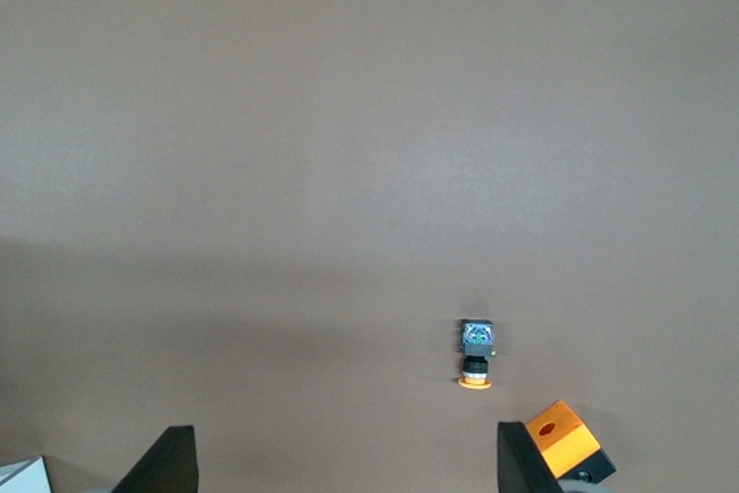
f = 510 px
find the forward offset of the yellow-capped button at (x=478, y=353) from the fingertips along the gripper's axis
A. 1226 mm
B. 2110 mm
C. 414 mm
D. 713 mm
C. 414 mm

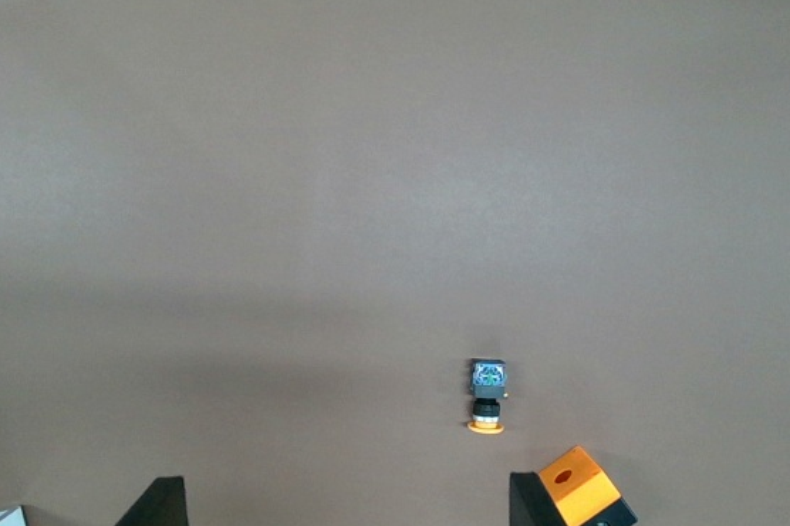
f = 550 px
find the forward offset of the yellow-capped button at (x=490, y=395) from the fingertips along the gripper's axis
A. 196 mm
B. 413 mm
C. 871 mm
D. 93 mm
B. 413 mm

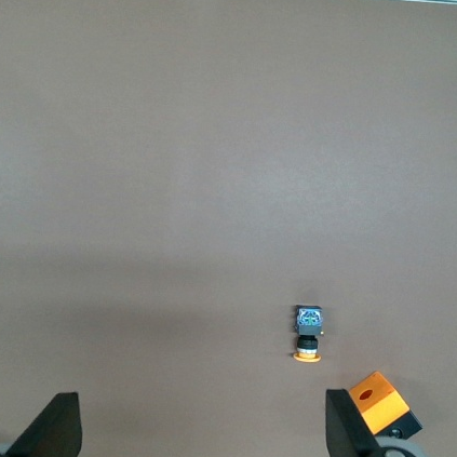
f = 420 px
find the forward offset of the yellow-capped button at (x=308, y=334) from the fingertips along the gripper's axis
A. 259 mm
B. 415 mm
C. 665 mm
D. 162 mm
B. 415 mm

